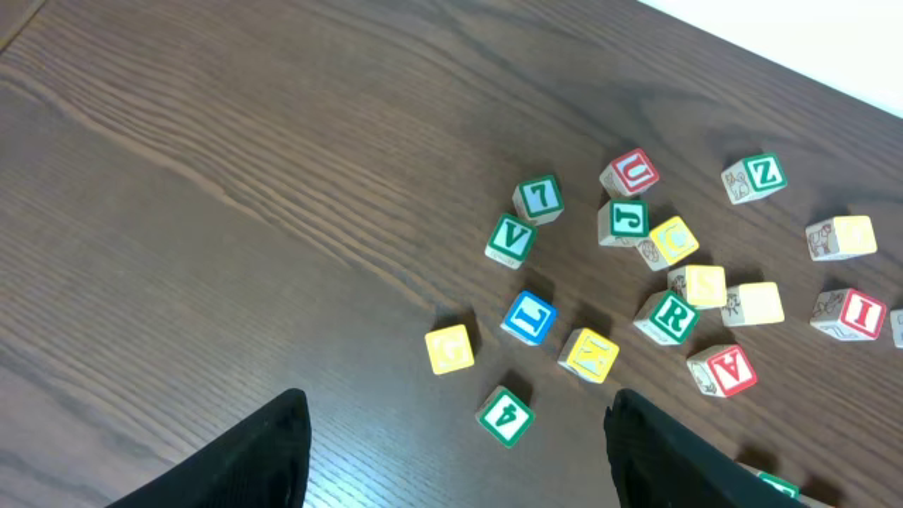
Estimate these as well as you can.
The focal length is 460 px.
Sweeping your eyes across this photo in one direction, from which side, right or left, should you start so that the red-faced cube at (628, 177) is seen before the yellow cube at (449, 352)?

right

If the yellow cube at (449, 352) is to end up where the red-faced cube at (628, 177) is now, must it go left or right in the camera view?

right

